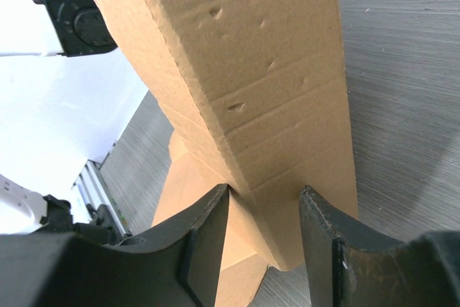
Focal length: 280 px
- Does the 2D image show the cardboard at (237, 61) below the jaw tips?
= no
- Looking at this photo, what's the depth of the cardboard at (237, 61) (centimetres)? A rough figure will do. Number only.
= 10
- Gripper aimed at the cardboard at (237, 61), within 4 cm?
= no
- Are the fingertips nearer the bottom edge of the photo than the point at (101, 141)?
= yes
